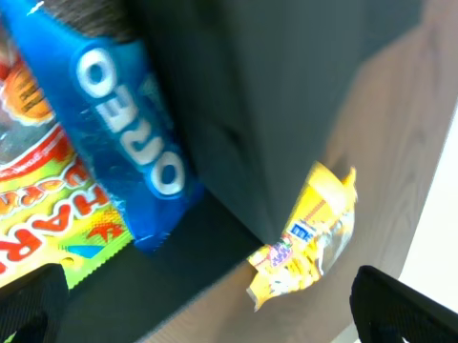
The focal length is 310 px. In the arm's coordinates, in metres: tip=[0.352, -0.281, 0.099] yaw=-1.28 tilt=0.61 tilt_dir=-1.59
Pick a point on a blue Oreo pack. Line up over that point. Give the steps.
Blue Oreo pack: pixel (93, 72)
Spot straight below the gripper: (122, 171)
Gap right in the image ≈ -0.006 m
Gap up in the image ≈ 0.048 m
Image right, in the arm's axes = (cos(yaw), sin(yaw)) = (cos(-1.28), sin(-1.28)) = (0.287, -0.958)
Image up, in the arm's axes = (-sin(yaw), cos(yaw)) = (0.958, 0.287)
Move = gap right × image right + gap up × image up = -0.006 × (0.287, -0.958) + 0.048 × (0.958, 0.287) = (0.044, 0.020) m
New position = tip + move = (0.352, -0.281) + (0.044, 0.020) = (0.396, -0.261) m
Length of the move = √(0.044² + 0.020²) = 0.048 m
Lined up before moving (within 0.02 m)? 0.048 ≥ 0.02, so no
